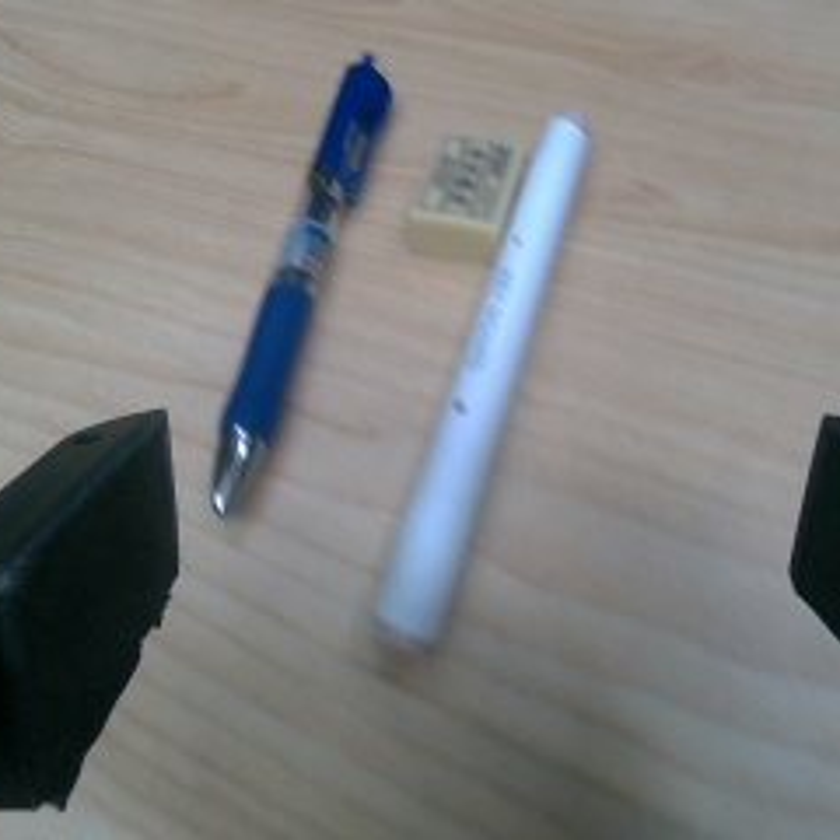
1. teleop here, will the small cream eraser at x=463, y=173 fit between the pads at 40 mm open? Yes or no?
Yes
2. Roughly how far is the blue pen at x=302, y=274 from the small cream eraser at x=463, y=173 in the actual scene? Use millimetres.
Just about 48 mm.
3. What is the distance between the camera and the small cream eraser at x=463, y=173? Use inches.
About 7 in.
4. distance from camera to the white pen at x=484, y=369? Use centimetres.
Estimated at 15 cm.
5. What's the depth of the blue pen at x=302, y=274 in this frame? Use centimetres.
It's 17 cm away.
